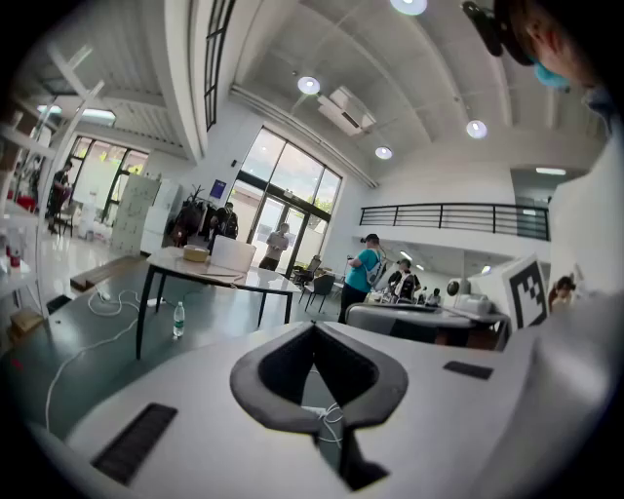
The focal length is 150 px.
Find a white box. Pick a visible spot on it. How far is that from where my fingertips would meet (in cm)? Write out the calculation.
Where the fingertips would meet: pixel (321, 317), depth ≈ 11.0 cm
White box: pixel (233, 256), depth ≈ 114.8 cm
Ahead = object depth - fingertip depth = 114.8 - 11.0 = 103.8 cm
Right of the fingertips ≈ -65.9 cm
Down from the fingertips ≈ 0.4 cm
Distance = sqrt(ahead^2 + right^2 + down^2) = sqrt(103.8^2 + (-65.9)^2 + 0.4^2) = 123.0 cm
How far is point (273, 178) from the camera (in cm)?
438.6
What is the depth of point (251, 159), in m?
3.910
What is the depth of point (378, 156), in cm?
432.5
